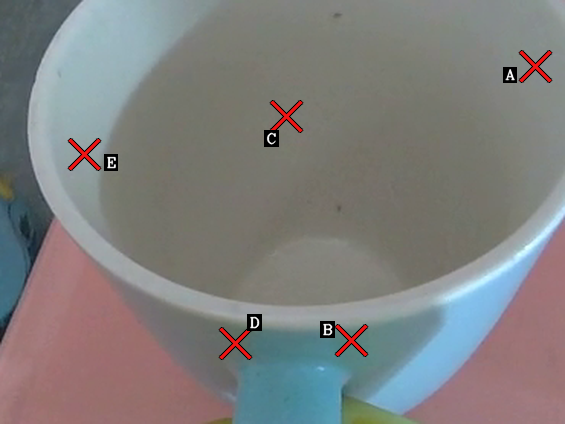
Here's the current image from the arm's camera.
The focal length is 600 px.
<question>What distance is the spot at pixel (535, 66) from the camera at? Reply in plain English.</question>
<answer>It's about 9.6 cm away.</answer>
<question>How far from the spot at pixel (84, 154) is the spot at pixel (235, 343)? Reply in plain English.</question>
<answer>That's roughly 4.5 cm.</answer>
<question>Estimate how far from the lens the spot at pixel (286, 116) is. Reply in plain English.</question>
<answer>Estimated at 13.9 cm.</answer>
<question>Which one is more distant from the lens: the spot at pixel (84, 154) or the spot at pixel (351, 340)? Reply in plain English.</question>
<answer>It would be the spot at pixel (84, 154).</answer>
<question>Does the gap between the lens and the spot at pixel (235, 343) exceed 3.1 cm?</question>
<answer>Yes.</answer>
